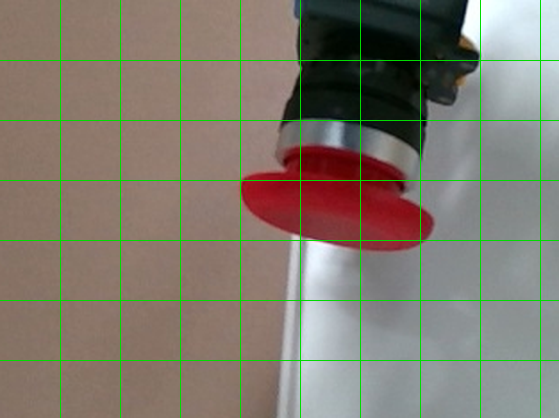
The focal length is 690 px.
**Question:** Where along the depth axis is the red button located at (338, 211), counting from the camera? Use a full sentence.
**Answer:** The camera is separated from the red button located at (338, 211) by 5.3 inches.

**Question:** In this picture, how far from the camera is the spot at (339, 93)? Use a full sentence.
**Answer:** In this image, the depth of the spot at (339, 93) is roughly 5.2 inches.

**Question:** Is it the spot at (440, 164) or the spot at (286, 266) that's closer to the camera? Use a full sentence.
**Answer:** Of the spot at (440, 164) and the spot at (286, 266), the shallower in depth is the spot at (440, 164).

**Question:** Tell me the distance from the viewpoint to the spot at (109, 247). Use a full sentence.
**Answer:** Relative to the camera, the spot at (109, 247) sits at a depth of 14.4 inches.

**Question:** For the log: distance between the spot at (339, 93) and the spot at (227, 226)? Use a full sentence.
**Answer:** Between the spot at (339, 93) and the spot at (227, 226), the distance is 9.1 inches.

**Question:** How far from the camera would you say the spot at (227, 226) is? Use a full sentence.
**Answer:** The range from the camera to the spot at (227, 226) is 14.0 inches.

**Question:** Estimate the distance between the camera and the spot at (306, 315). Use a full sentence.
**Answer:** Relative to the camera, the spot at (306, 315) sits at a depth of 9.9 inches.

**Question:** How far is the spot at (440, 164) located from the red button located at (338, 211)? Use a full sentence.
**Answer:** As the crow flies, the spot at (440, 164) to the red button located at (338, 211) is 5.3 inches.

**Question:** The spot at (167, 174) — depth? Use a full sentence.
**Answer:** The camera is separated from the spot at (167, 174) by 14.4 inches.

